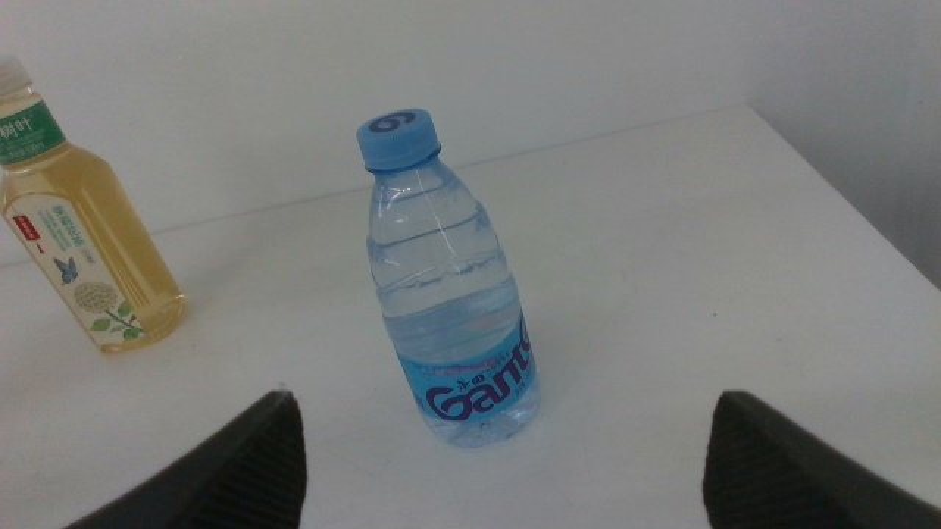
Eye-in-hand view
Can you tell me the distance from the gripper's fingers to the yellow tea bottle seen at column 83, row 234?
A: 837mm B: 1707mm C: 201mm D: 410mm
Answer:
D
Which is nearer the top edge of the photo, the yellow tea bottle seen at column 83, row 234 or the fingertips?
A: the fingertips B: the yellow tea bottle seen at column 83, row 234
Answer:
B
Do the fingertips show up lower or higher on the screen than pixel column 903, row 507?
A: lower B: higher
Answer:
B
